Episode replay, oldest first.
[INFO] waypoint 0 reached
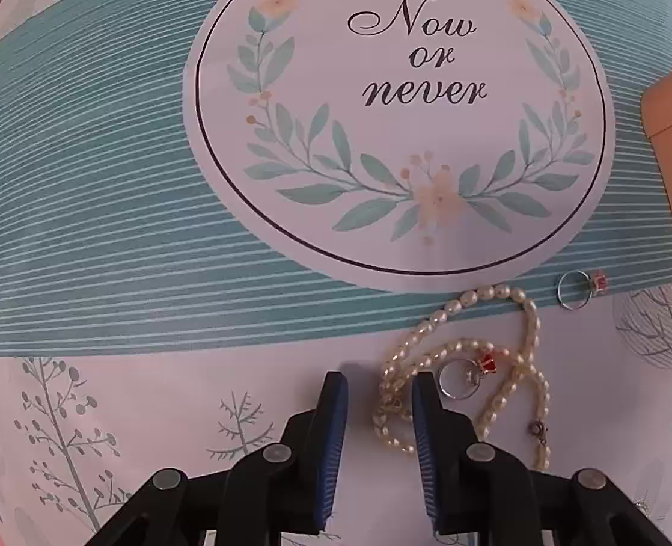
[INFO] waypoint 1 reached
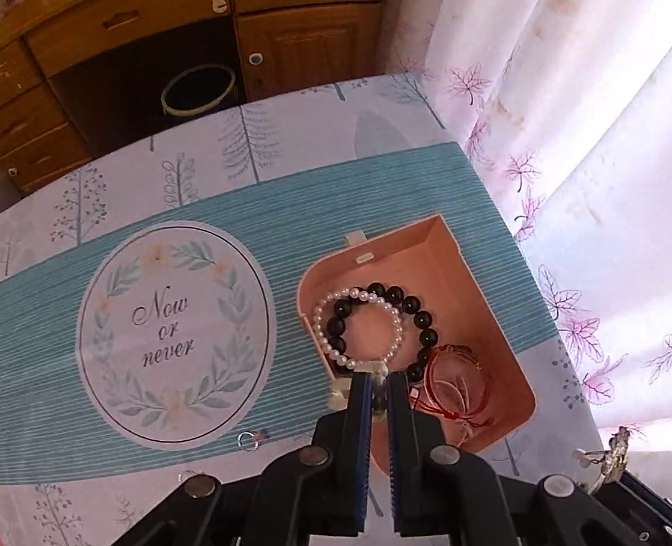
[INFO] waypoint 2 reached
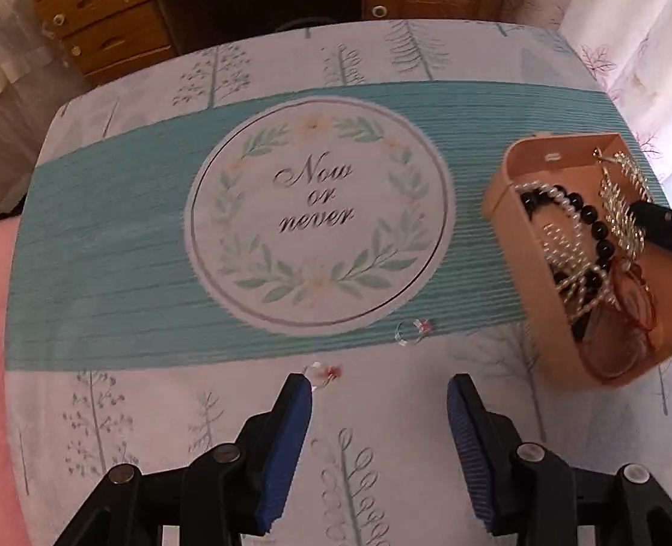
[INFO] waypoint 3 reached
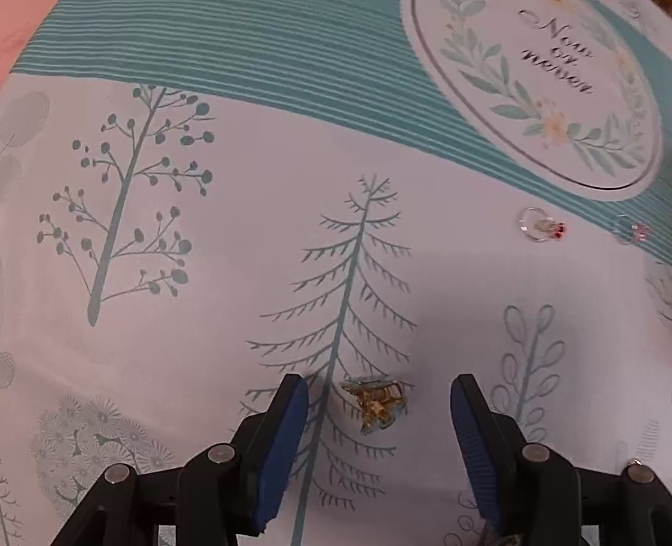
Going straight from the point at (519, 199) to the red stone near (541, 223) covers 0.6 inches.
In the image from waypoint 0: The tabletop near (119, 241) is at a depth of 5.4 inches.
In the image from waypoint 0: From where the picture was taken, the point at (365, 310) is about 5.2 inches away.
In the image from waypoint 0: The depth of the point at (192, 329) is 5.2 inches.
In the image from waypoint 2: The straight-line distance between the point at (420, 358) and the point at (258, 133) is 8.8 inches.
